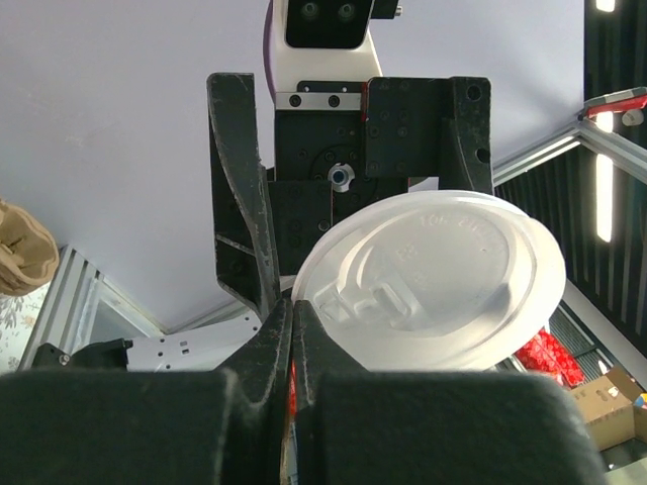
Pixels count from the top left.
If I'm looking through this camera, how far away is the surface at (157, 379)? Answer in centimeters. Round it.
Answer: 3
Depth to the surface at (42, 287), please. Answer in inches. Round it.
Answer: 25
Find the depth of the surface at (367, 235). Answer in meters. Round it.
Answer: 0.15
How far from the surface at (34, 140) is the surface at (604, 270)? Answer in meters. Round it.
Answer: 3.87
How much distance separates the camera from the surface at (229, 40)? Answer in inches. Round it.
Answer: 24
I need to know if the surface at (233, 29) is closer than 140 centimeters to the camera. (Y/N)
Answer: Y
